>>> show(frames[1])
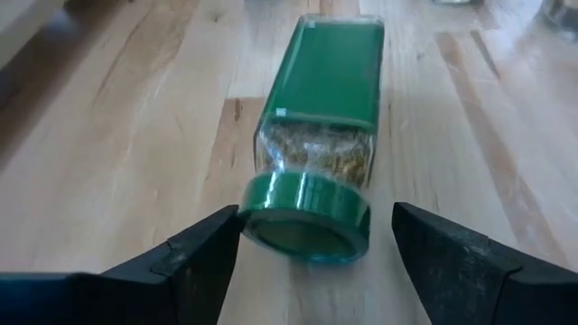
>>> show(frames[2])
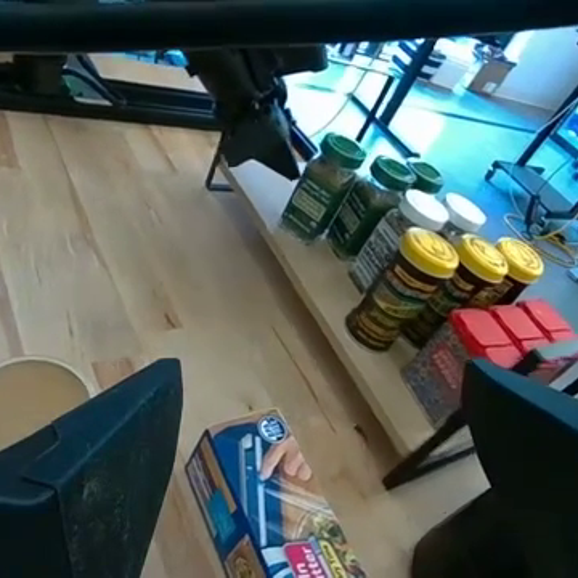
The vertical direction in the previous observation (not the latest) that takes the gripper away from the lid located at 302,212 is down.
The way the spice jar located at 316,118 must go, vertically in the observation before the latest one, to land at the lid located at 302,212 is down.
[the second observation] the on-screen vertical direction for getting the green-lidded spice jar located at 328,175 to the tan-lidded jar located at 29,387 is down
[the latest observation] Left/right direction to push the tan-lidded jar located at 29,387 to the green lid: right.
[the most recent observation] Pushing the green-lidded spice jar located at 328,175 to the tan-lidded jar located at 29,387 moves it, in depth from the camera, closer
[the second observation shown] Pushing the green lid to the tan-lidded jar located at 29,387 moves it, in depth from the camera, closer
